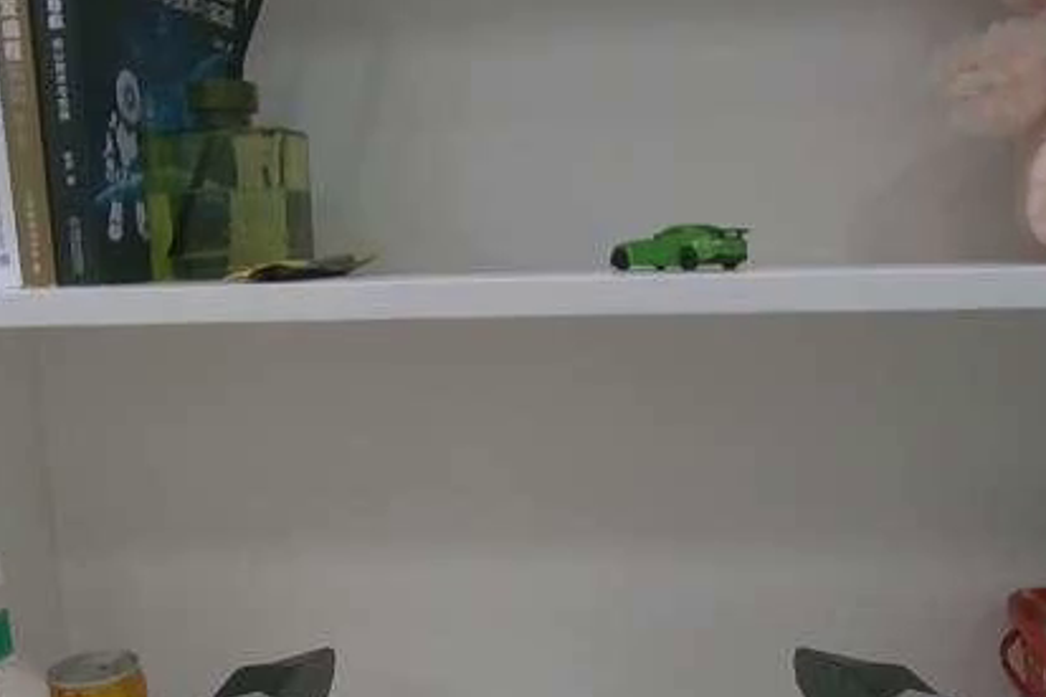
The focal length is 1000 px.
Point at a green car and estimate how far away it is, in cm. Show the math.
Pixel: (682, 249)
Edges: (611, 248), (748, 248)
Apparent span = 748 − 611 = 137 px
True span ≈ 7.9 cm
Depth = focal length × true span ÷ apparent span = 1000 × 7.9 ÷ 137 = 57.7 cm
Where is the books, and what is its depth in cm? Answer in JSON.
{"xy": [18, 51], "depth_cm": 53.0}
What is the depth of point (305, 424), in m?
0.750
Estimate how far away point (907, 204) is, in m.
0.674
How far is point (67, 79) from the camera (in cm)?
53.2
